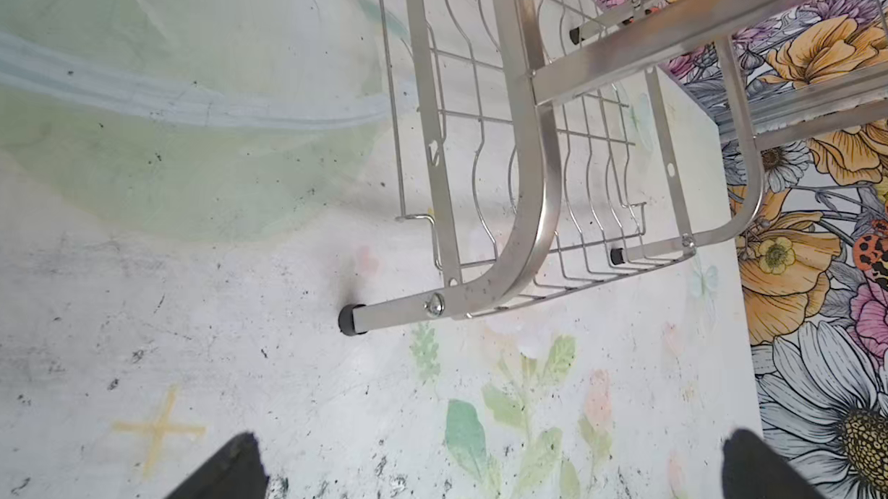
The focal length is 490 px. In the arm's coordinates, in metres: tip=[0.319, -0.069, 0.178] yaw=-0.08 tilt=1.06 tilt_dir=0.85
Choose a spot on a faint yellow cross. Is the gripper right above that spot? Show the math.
Faint yellow cross: at (161, 433)
Where the gripper would land: (200, 402)
Error right in the picture ≈ -0.012 m
Error up in the picture ≈ -0.010 m
Picture right, in the arm's axes = (cos(yaw), sin(yaw)) = (cos(-0.08), sin(-0.08)) = (0.997, -0.080)
Picture up, in the arm's axes = (-sin(yaw), cos(yaw)) = (0.080, 0.997)
Move = error right · picture right + error up · picture up = -0.012 · (0.997, -0.080) + (-0.010) · (0.080, 0.997) = (-0.013, -0.009) m
New position = tip + move = (0.319, -0.069) + (-0.013, -0.009) = (0.306, -0.078) m
Length of the move = √((-0.013)² + (-0.009)²) = 0.016 m
Lined up (within 0.02 m)? 0.016 < 0.02, so yes
